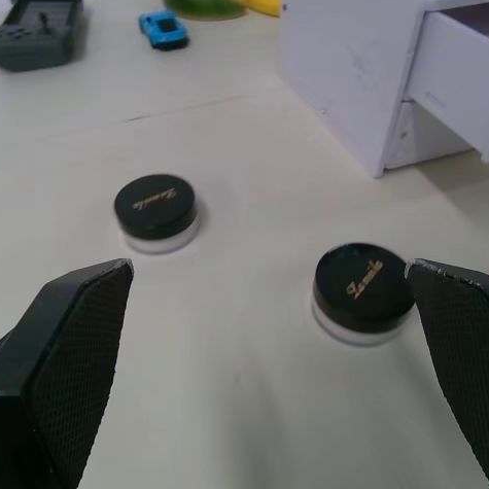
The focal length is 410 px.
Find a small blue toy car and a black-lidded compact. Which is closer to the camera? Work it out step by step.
Small blue toy car: at (165, 31), depth: about 47.4 cm
Black-lidded compact: at (361, 293), depth: about 20.3 cm
Comparison: 20.3 < 47.4
Closer to the camera: black-lidded compact
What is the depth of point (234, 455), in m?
0.176
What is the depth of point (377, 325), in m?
0.196
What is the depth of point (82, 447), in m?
0.070
